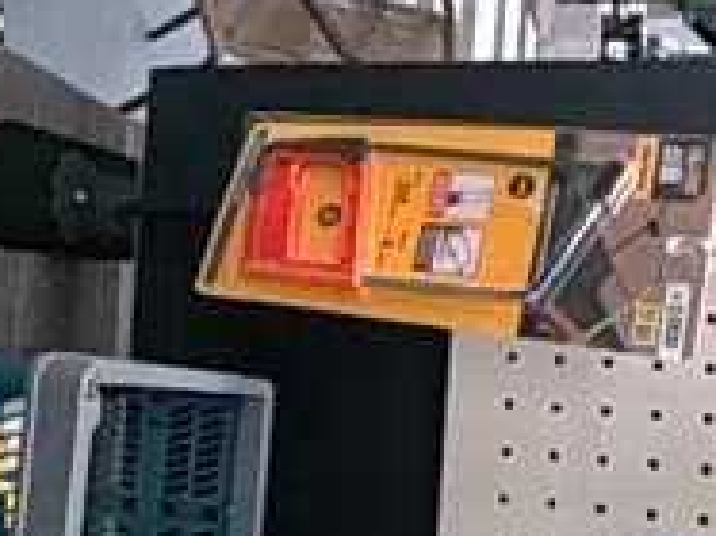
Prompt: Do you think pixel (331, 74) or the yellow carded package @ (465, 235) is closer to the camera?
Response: The yellow carded package @ (465, 235)

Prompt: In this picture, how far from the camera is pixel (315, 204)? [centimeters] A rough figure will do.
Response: Roughly 49 centimeters

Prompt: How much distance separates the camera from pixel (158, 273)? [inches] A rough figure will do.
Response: Roughly 25 inches

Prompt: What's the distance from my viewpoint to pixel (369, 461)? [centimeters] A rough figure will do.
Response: Roughly 55 centimeters

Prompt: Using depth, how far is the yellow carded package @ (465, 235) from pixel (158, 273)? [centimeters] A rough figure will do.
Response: Roughly 28 centimeters

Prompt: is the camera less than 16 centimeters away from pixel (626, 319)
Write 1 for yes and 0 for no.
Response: 0

